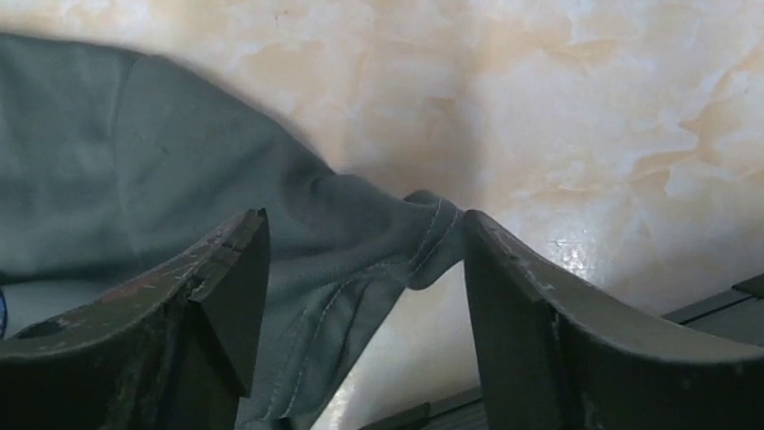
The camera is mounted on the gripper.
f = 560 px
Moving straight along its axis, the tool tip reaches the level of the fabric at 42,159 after 0.061 m.
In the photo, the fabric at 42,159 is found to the left of the gripper.
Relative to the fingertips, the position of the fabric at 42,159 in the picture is higher.
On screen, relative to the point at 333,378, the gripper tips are higher.
